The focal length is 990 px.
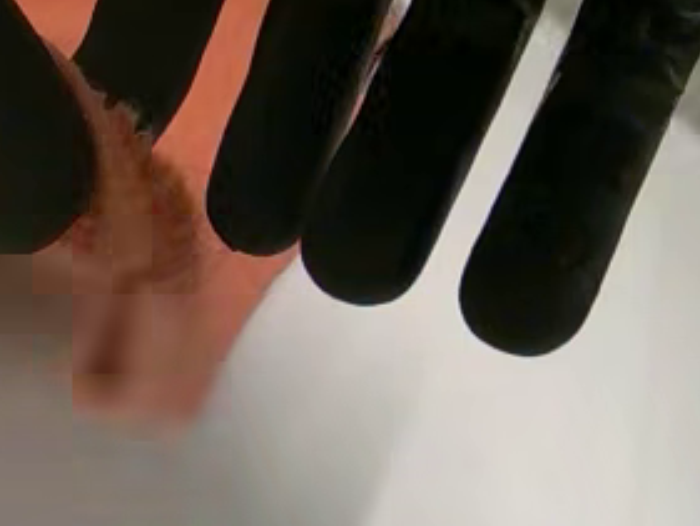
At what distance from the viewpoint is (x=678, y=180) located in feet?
1.834

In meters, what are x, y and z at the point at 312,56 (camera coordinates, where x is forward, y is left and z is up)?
(0.144, 0.006, 0.030)

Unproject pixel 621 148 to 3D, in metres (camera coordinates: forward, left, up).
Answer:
(0.122, -0.032, 0.013)

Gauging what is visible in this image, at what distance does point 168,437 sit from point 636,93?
0.121 meters

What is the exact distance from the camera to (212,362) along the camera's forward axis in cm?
22.4

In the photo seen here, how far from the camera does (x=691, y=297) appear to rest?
43.4cm

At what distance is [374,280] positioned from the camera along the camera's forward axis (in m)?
0.130

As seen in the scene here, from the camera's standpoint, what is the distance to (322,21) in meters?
0.144

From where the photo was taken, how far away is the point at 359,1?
145 millimetres

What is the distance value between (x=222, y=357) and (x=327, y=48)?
0.102 metres

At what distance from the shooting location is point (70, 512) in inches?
6.94

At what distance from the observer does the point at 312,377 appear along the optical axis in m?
0.242

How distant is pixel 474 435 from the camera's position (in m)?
0.266

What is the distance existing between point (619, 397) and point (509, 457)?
7.5 centimetres

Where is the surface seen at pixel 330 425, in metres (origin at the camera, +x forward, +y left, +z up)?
(0.234, 0.005, -0.039)
